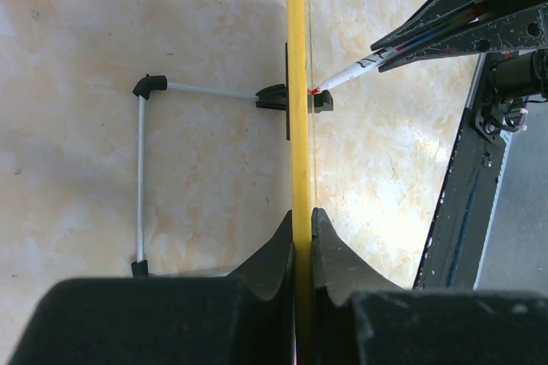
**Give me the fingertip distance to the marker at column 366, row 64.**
About 15.6 cm

